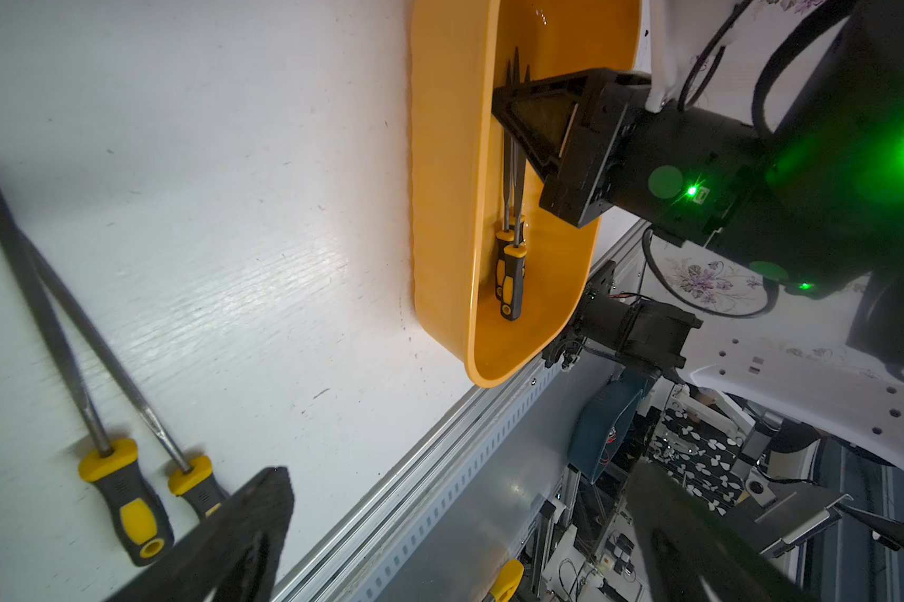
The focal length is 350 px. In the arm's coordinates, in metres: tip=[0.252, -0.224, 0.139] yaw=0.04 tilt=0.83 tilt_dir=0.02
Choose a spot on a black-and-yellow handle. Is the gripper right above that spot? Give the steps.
Black-and-yellow handle: at (139, 517)
Going straight down, the gripper lands at: (265, 302)
Error right in the picture ≈ -0.072 m
Error up in the picture ≈ -0.065 m
Picture right, in the arm's axes = (cos(yaw), sin(yaw)) = (cos(0.04), sin(0.04)) = (0.999, 0.040)
Picture up, in the arm's axes = (-sin(yaw), cos(yaw)) = (-0.040, 0.999)
Move = error right * picture right + error up * picture up = -0.072 * (0.999, 0.040) + (-0.065) * (-0.040, 0.999) = (-0.069, -0.068) m
New position = tip + move = (0.252, -0.224) + (-0.069, -0.068) = (0.183, -0.292) m
Distance to move = sqrt((-0.069)^2 + (-0.068)^2) = 0.097 m
Lined up (within 0.02 m)? 0.097 >= 0.02, so no
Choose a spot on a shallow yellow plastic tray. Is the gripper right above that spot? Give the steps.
Shallow yellow plastic tray: at (568, 15)
Going straight down, the gripper lands at: (265, 302)
Error right in the picture ≈ 0.232 m
Error up in the picture ≈ 0.129 m
Picture right, in the arm's axes = (cos(yaw), sin(yaw)) = (cos(0.04), sin(0.04)) = (0.999, 0.040)
Picture up, in the arm's axes = (-sin(yaw), cos(yaw)) = (-0.040, 0.999)
Move = error right * picture right + error up * picture up = 0.232 * (0.999, 0.040) + 0.129 * (-0.040, 0.999) = (0.227, 0.138) m
New position = tip + move = (0.252, -0.224) + (0.227, 0.138) = (0.479, -0.086) m
Distance to move = sqrt(0.227^2 + 0.138^2) = 0.266 m
Lined up (within 0.02 m)? 0.266 >= 0.02, so no
